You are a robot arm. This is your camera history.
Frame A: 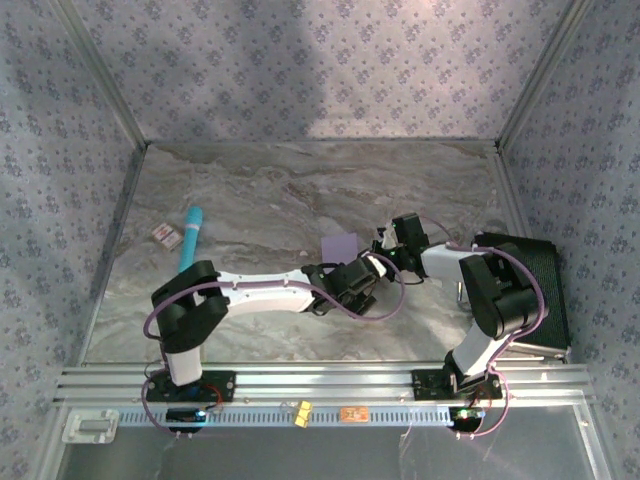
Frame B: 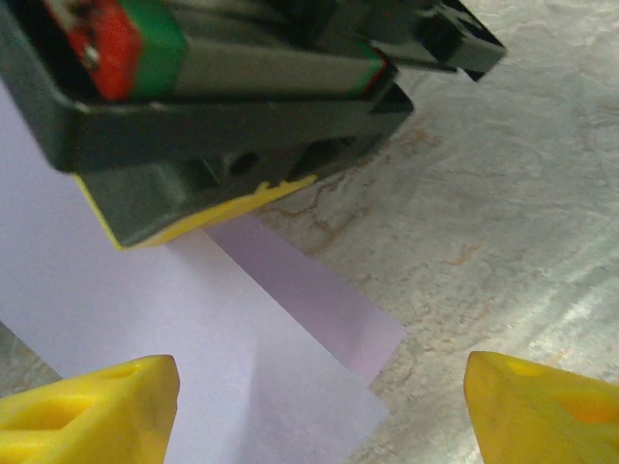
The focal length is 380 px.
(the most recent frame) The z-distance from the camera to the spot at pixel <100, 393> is 7 cm.
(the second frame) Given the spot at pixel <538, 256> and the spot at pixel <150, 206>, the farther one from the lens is the spot at pixel <538, 256>.
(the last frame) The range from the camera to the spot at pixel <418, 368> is 14 cm.
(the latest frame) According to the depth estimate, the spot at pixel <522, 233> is 14 cm from the camera.
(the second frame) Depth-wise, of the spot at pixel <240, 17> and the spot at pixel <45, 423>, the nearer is the spot at pixel <240, 17>.
